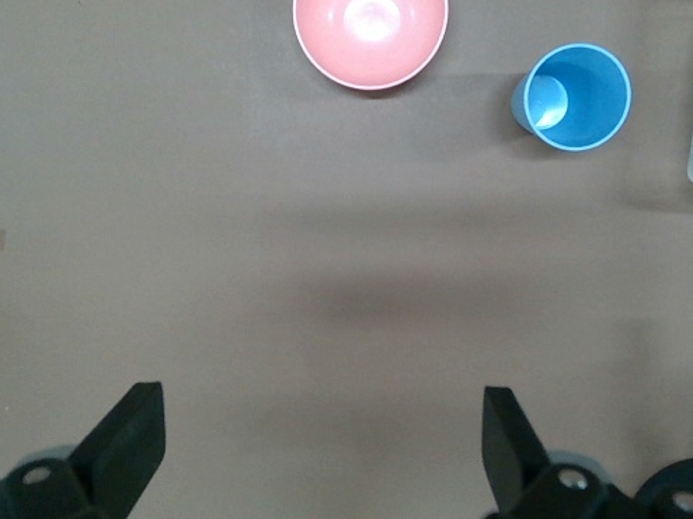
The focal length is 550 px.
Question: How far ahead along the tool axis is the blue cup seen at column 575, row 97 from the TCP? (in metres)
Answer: Around 0.357 m.

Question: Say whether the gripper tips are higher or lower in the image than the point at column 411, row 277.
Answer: Lower.

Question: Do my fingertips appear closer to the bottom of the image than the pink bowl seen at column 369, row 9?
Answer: Yes.

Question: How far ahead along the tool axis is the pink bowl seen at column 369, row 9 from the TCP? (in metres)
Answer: Around 0.374 m.

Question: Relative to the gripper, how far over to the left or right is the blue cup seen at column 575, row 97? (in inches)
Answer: Right 8.4 in.

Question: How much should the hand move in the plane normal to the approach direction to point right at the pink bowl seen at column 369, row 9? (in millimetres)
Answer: Right 20 mm, up 198 mm.

